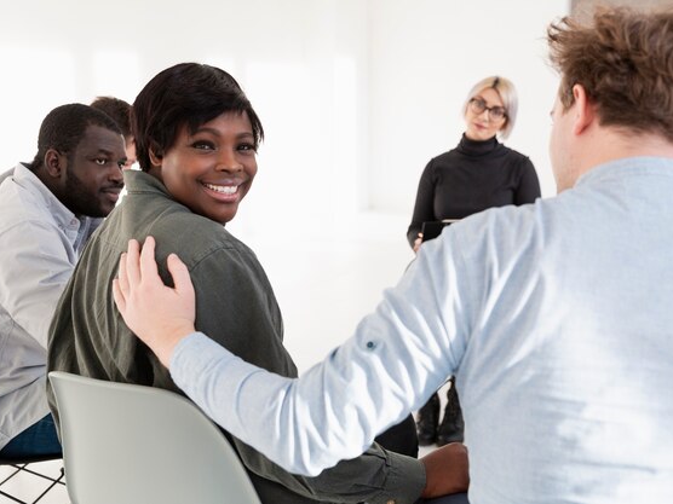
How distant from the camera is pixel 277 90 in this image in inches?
309

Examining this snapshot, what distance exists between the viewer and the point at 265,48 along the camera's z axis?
297 inches

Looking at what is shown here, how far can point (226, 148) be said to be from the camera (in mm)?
1377

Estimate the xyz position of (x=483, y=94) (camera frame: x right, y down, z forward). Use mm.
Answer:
(629, -674, 2896)

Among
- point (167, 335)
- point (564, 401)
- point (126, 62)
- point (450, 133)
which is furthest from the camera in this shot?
point (450, 133)

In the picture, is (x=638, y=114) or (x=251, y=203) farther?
(x=251, y=203)

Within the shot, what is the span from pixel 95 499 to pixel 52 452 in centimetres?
61

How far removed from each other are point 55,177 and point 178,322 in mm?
1355

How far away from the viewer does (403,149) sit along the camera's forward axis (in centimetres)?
928

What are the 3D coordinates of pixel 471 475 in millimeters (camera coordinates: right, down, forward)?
(170, 282, 852)

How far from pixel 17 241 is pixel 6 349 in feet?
0.97

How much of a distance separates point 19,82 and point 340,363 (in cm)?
466

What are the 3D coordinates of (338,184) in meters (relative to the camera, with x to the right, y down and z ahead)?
(0.02, -0.93, 9.19)

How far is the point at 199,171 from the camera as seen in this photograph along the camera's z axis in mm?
1359

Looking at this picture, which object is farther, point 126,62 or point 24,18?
point 126,62

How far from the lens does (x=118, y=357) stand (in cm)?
114

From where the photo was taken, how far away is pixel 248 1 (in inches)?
282

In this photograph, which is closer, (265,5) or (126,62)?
(126,62)

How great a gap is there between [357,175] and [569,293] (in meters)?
8.60

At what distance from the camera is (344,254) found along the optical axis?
6480mm

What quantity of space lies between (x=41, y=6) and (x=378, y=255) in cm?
347

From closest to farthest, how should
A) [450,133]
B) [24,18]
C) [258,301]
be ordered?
[258,301] < [24,18] < [450,133]

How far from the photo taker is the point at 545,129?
793 cm
